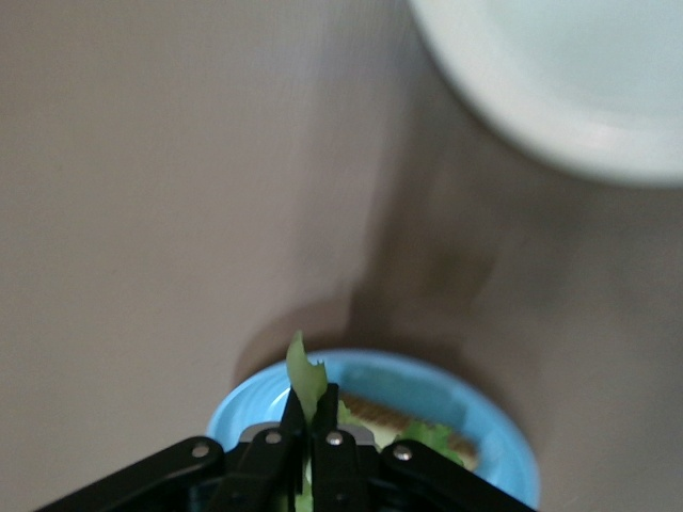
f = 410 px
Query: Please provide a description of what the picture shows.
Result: A black gripper holds a piece of green leaf above a blue dish containing food, while part of a white round object is visible in the upper right corner of a greyish-beige surface.
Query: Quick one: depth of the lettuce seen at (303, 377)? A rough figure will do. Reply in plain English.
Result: It's about 15cm away.
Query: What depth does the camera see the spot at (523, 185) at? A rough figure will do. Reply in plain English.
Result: Looks like 18cm.
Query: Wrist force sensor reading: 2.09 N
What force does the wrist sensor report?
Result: The wrist sensor reports a force of 2.09 N.
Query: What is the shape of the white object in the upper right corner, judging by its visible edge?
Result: Round, with a curved edge
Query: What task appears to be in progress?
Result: The gripper appears to be handling a piece of leafy green food at the blue dish.
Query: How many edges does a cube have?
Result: Twelve edges
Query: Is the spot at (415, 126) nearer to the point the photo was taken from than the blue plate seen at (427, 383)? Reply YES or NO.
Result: YES
